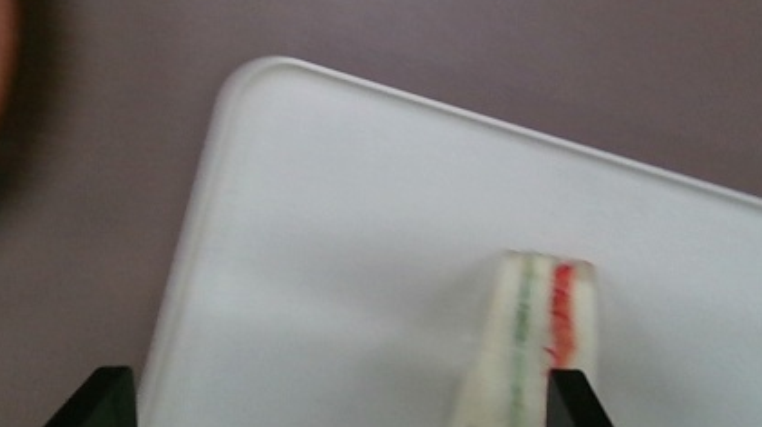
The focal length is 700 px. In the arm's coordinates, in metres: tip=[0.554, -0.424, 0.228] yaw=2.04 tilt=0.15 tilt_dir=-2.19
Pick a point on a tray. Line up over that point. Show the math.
Tray: at (361, 236)
Going straight down, the gripper lands at: (402, 235)
Gap right in the picture ≈ -0.023 m
Gap up in the picture ≈ -0.001 m
Picture right, in the arm's axes = (cos(yaw), sin(yaw)) = (cos(2.04), sin(2.04)) = (-0.452, 0.892)
Picture up, in the arm's axes = (-sin(yaw), cos(yaw)) = (-0.892, -0.452)
Move = gap right × picture right + gap up × picture up = -0.023 × (-0.452, 0.892) + (-0.001) × (-0.892, -0.452) = (0.011, -0.020) m
Target = tip + move = (0.554, -0.424) + (0.011, -0.020) = (0.565, -0.444) m
Length of the move = √(0.011² + (-0.020)²) = 0.023 m
Lined up before moving (within 0.02 m)? 0.023 ≥ 0.02, so no
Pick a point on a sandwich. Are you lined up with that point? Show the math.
Sandwich: at (513, 398)
Going straight down, the gripper lands at: (402, 235)
Gap right in the picture ≈ 0.054 m
Gap up in the picture ≈ -0.069 m
Picture right, in the arm's axes = (cos(yaw), sin(yaw)) = (cos(2.04), sin(2.04)) = (-0.452, 0.892)
Picture up, in the arm's axes = (-sin(yaw), cos(yaw)) = (-0.892, -0.452)
Move = gap right × picture right + gap up × picture up = 0.054 × (-0.452, 0.892) + (-0.069) × (-0.892, -0.452) = (0.037, 0.079) m
Target = tip + move = (0.554, -0.424) + (0.037, 0.079) = (0.591, -0.345) m
Length of the move = √(0.037² + 0.079²) = 0.087 m
Lined up (within 0.02 m)? 0.087 ≥ 0.02, so no
